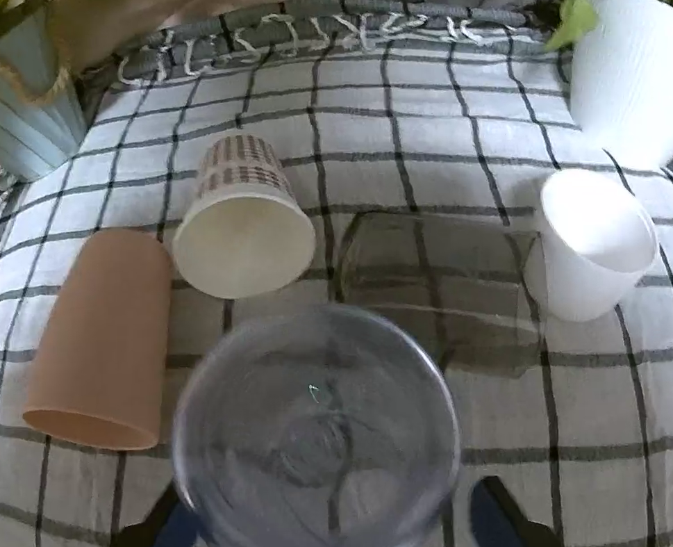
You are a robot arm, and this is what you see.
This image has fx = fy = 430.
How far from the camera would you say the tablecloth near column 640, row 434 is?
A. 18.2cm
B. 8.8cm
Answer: A. 18.2cm
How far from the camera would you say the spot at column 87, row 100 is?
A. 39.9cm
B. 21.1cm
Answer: A. 39.9cm
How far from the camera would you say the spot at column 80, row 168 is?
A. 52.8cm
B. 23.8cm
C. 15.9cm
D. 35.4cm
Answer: D. 35.4cm
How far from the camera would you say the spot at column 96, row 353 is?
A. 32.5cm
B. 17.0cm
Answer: B. 17.0cm
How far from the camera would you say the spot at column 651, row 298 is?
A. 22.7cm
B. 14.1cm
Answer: A. 22.7cm
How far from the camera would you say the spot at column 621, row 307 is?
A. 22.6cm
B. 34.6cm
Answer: A. 22.6cm
